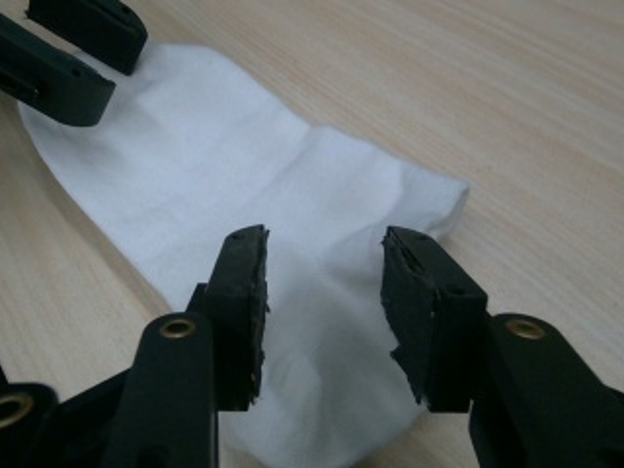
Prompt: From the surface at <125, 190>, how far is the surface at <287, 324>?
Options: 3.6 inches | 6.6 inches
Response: 3.6 inches

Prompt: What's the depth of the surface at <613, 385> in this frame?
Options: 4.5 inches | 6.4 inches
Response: 4.5 inches

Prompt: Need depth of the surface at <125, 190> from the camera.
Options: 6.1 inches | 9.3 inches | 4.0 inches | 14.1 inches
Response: 6.1 inches

